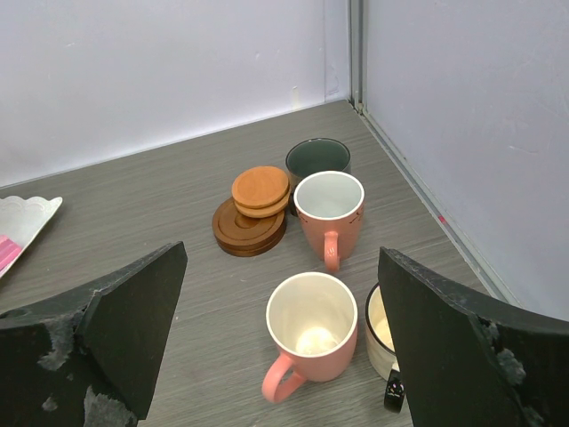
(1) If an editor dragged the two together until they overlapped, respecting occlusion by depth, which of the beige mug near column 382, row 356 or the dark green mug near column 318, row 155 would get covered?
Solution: the dark green mug
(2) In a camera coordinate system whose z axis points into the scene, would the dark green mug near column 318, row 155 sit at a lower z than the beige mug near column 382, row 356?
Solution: no
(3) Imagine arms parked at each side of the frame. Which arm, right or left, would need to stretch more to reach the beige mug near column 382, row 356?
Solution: left
